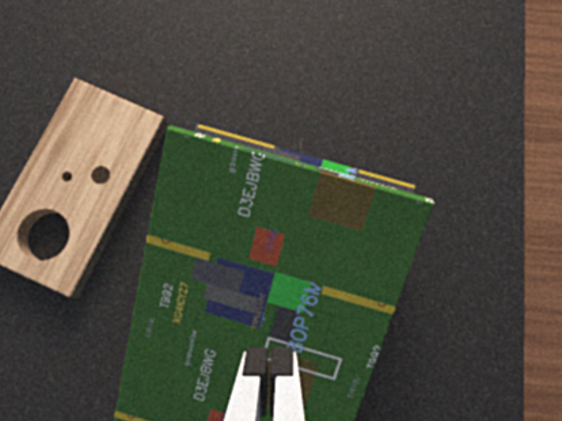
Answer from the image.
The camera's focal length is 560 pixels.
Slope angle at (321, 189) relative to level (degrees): 30
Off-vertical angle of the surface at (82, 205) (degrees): 90
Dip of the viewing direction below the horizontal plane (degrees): 79
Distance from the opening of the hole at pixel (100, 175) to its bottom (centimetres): 1
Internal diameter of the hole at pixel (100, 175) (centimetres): 1
